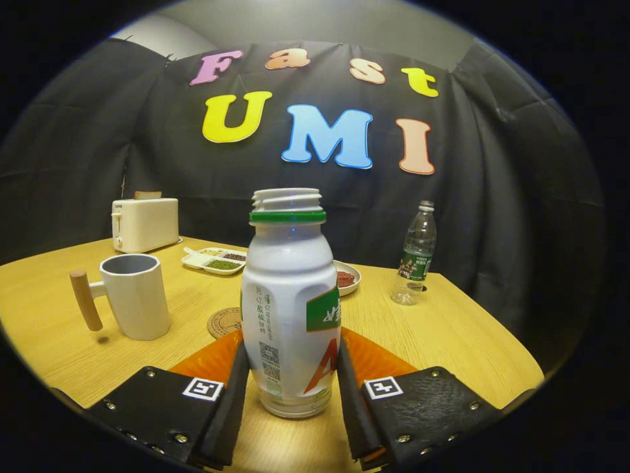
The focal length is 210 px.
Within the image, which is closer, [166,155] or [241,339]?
[241,339]

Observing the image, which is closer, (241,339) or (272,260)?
(272,260)

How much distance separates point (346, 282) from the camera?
1.406ft

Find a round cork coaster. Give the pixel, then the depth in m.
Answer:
[224,322], 0.255 m

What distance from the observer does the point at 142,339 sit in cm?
16.9

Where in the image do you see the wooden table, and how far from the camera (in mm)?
(448,335), 258 mm

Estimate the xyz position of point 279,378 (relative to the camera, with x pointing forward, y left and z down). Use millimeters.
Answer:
(93, 17, 89)

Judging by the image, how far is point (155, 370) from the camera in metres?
0.056

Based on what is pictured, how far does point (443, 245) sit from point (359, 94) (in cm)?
78.3

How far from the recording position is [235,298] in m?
0.343

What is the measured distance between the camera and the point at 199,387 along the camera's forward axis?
5.5 centimetres

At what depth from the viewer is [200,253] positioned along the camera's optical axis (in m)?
0.548

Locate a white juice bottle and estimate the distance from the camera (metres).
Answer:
[291,295], 0.088 metres

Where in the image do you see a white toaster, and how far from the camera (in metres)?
(144,225), 0.500 metres

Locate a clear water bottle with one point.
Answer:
(417, 253)

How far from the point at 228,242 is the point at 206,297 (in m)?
0.570

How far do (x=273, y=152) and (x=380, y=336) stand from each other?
791 millimetres

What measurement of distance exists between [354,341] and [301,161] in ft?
2.565

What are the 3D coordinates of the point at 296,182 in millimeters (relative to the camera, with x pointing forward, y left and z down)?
(797, 69, -234)

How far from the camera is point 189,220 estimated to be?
870 millimetres

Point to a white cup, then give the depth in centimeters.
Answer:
[135, 295], 16.6 centimeters

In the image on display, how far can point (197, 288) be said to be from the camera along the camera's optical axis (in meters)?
0.359
